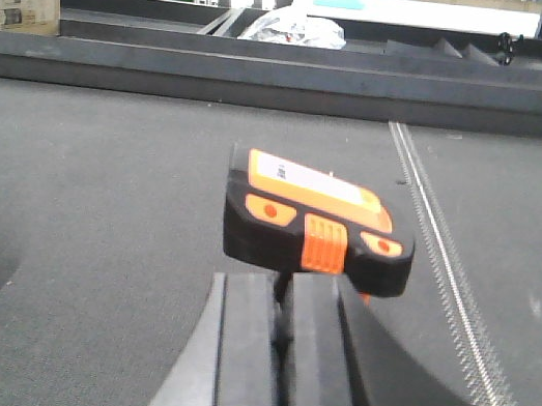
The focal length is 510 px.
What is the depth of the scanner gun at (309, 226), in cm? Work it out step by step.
Actual size ≈ 9.4 cm
Endpoints: (226, 197), (412, 262)
Size in pixels = √((412 - 226)² + (262 - 197)²) = 197 px
Depth = focal length · actual size / size in pixels = 510 · 9.4 / 197 = 24.3 cm
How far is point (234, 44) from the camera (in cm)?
103.7
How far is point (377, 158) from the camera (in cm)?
70.7
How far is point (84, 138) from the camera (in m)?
0.686
